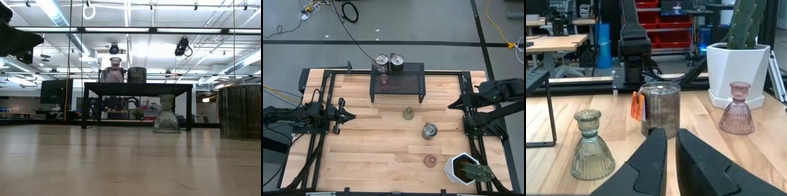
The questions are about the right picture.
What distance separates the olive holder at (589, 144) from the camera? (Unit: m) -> I'd estimate 0.409 m.
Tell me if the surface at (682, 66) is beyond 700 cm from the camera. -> No.
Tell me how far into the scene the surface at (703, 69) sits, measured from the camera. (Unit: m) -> The depth is 0.792 m.
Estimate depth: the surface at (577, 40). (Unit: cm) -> 228.6 cm.
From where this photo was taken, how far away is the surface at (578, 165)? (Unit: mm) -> I'd estimate 410 mm.
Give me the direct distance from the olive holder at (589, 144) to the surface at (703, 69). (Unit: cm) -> approx 47.5 cm
